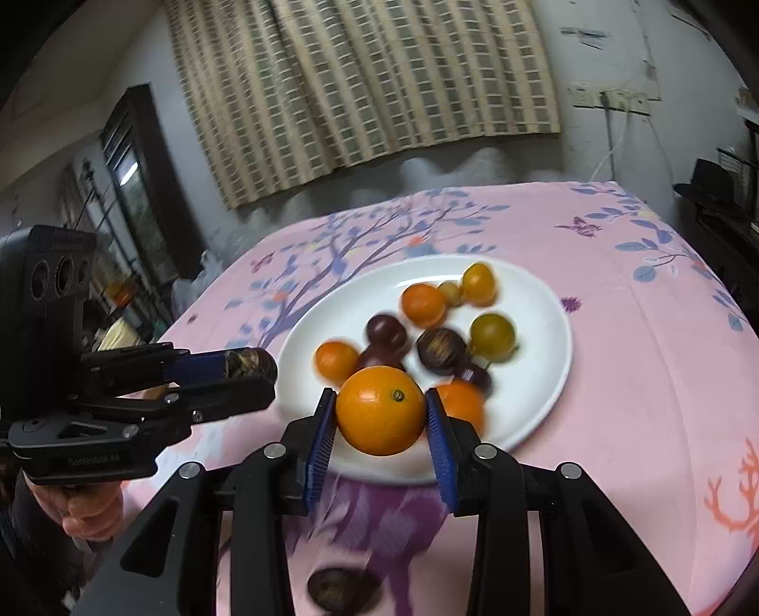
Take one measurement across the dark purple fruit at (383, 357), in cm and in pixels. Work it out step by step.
Actual size ≈ 3.0 cm
Edges: (358, 357), (398, 358)
Size in the image = √((398 − 358)² + (358 − 357)²) = 40 px
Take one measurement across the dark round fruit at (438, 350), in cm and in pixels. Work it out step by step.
Actual size ≈ 3.6 cm
Edges: (427, 368), (452, 330)
Size in the image = √((452 − 427)² + (368 − 330)²) = 45 px
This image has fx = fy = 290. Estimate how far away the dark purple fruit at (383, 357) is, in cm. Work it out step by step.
Depth = focal length × actual size ÷ size in the image = 290 × 3.0 ÷ 40 = 21.8 cm
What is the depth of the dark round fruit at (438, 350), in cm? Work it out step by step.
Depth = focal length × actual size ÷ size in the image = 290 × 3.6 ÷ 45 = 23.2 cm
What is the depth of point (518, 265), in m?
0.322
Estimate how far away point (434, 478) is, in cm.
14.0
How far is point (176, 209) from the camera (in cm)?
125.6
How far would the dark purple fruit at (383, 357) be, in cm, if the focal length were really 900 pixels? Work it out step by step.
Depth = focal length × actual size ÷ size in the image = 900 × 3.0 ÷ 40 = 67.5 cm
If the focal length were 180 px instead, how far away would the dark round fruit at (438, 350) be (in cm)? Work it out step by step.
Depth = focal length × actual size ÷ size in the image = 180 × 3.6 ÷ 45 = 14.4 cm
